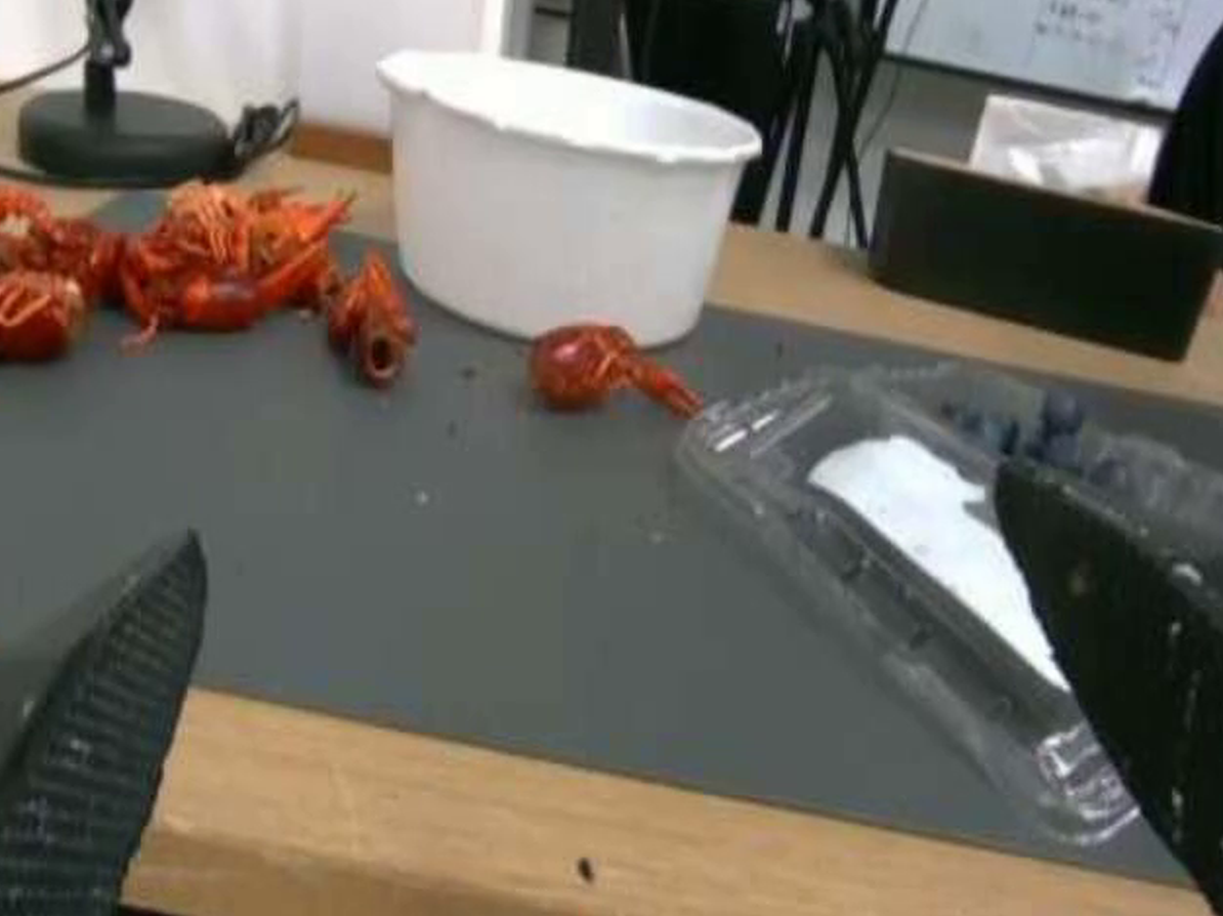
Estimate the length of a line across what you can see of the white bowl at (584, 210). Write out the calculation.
True size ≈ 18.3 cm
Edge pixels: (392, 172), (720, 238)
Apparent size = √((720 − 392)² + (238 − 172)²) = 335 px
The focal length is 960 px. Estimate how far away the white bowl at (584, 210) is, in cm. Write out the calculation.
Distance = focal length × true size / apparent size = 960 × 18.3 / 335 = 52.4 cm
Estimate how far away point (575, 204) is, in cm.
48.1
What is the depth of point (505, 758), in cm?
26.6
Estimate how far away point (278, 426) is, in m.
0.399
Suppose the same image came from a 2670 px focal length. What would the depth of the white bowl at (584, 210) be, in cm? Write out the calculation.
Distance = focal length × true size / apparent size = 2670 × 18.3 / 335 = 145.9 cm
